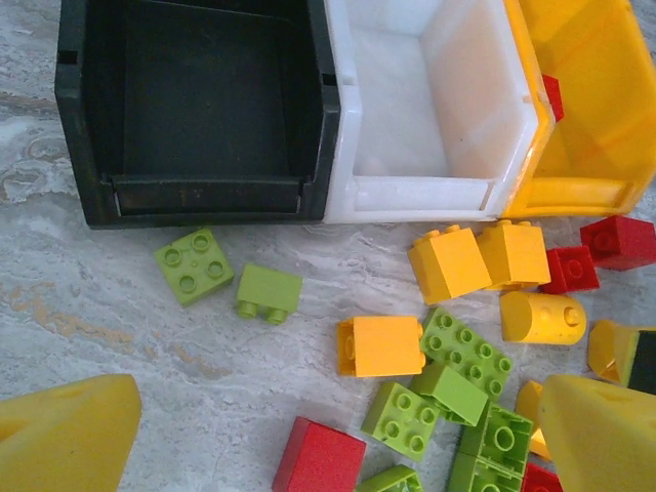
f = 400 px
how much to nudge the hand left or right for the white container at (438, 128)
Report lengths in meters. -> right 0.077
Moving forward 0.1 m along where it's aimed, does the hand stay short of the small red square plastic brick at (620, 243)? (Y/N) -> Y
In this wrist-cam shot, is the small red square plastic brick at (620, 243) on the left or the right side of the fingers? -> right
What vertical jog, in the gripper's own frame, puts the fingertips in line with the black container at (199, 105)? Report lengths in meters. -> up 0.043
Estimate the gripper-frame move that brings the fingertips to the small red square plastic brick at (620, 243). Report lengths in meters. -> right 0.206, down 0.051, forward 0.197
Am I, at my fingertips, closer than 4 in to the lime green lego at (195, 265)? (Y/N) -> N
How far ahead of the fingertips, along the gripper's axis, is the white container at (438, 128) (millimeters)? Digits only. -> 250
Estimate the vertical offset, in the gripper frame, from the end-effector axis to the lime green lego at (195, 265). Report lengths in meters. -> down 0.029
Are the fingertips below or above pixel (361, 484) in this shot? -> above
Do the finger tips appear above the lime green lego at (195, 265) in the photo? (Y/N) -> N
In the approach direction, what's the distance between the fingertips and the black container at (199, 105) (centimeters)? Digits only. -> 20.1
